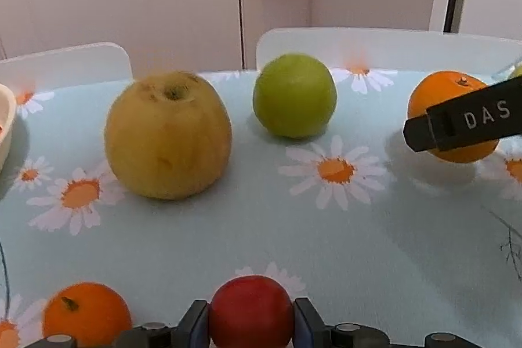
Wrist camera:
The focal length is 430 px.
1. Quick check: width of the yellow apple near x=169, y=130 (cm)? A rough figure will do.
Close to 7 cm.
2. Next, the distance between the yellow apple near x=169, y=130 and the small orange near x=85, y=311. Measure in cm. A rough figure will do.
Roughly 10 cm in a straight line.
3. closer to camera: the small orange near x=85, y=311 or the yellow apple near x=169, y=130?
That's the small orange.
